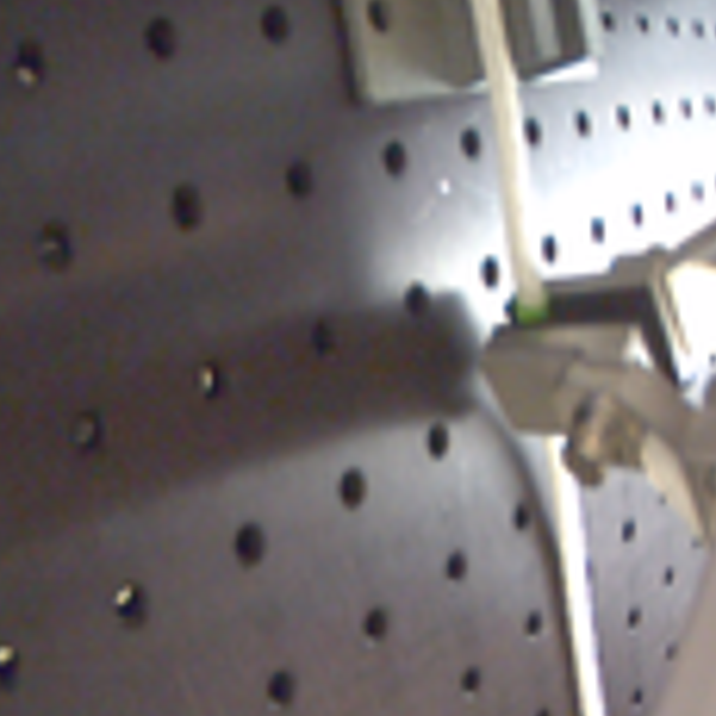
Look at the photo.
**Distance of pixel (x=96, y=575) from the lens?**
0.105 m.

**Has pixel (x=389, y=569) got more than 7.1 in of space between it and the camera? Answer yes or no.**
No.

